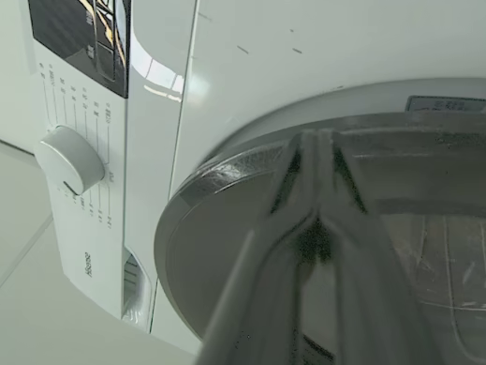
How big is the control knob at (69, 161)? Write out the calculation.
Real size ≈ 5.4 cm
Edges: (49, 133), (88, 188)
Size in the image = sqrt((88 - 49)^2 + (188 - 133)^2) = 67 px
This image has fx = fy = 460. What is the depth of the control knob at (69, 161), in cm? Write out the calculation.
Distance = focal length * real size / size in the image = 460 * 5.4 / 67 = 37.1 cm
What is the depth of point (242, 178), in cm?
27.9
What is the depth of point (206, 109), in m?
0.301
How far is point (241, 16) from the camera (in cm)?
25.1
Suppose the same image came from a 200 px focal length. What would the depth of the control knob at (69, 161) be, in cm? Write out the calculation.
Distance = focal length * real size / size in the image = 200 * 5.4 / 67 = 16.1 cm
